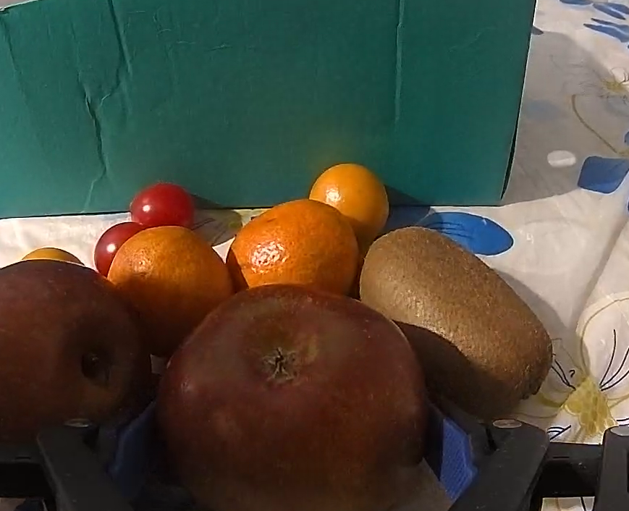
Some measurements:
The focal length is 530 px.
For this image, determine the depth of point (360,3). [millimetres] 171 millimetres.
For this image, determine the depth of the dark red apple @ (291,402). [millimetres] 100 millimetres.
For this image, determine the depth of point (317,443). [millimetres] 98 millimetres.
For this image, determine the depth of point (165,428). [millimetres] 109 millimetres.
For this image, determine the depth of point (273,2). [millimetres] 170 millimetres.
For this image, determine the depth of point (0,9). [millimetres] 164 millimetres.
